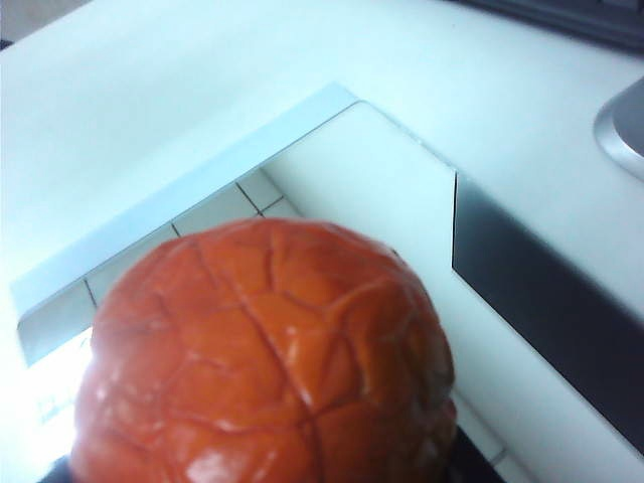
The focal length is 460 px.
From where this photo was taken, how far away is the point at (204, 77) (mm)?
293 mm
Depth to the point at (217, 302), please. Give it in mm.
73 mm
What is the depth value of the point at (610, 285) (mm)?
170 mm
